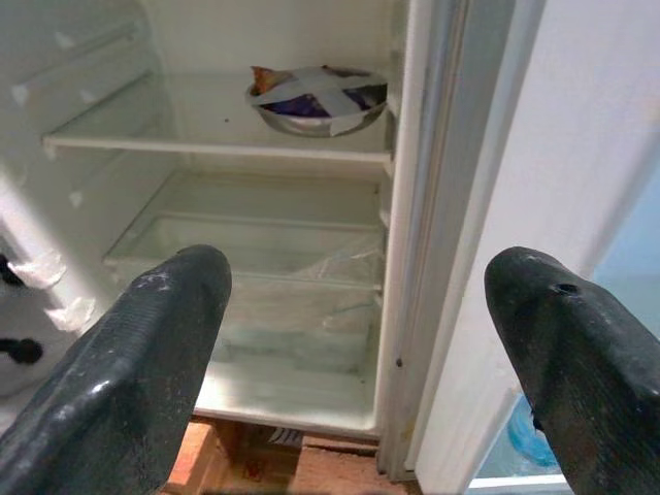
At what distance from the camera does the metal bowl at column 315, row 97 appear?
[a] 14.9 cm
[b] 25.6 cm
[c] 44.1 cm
[c]
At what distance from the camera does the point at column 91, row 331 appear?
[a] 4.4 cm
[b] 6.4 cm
[b]
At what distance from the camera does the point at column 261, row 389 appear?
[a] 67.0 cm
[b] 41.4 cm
[a]
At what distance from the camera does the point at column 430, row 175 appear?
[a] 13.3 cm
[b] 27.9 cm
[b]
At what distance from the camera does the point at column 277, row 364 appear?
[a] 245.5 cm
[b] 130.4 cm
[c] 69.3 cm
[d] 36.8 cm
[c]
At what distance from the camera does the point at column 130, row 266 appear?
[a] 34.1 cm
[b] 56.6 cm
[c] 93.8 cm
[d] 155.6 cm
[b]
